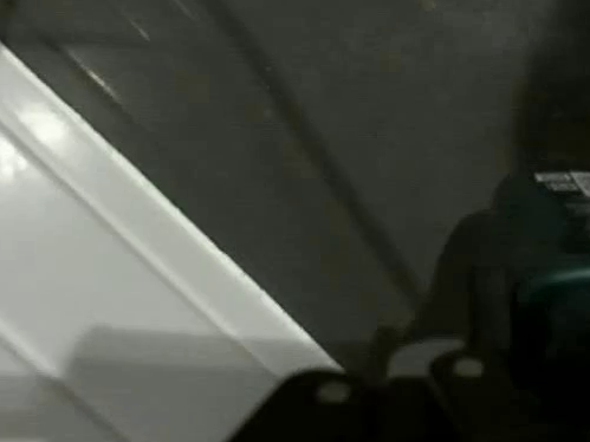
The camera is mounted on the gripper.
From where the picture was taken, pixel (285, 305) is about 35.7 cm away.
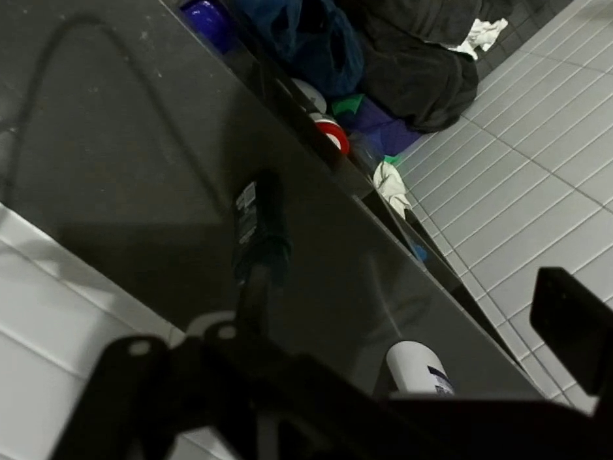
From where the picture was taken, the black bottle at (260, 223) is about 32.3 cm away.
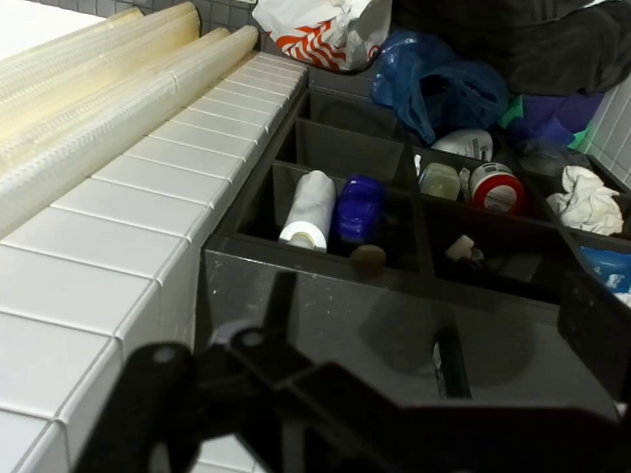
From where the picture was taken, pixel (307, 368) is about 9.7 cm away.
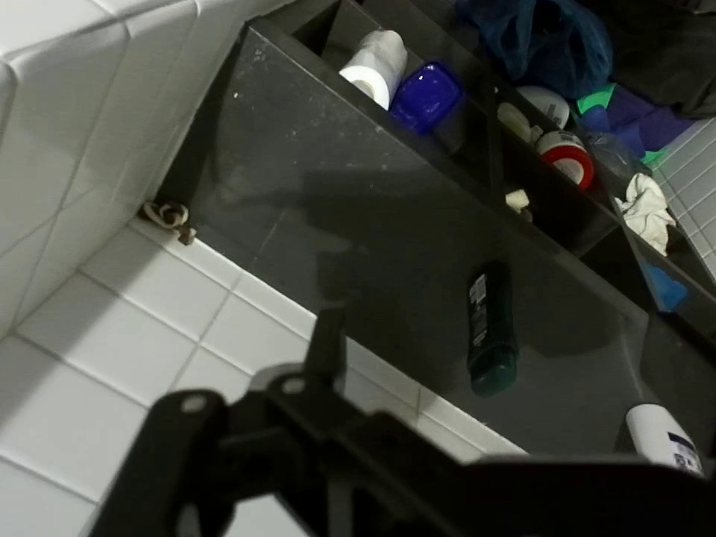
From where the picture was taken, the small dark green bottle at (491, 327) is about 42.8 cm away.
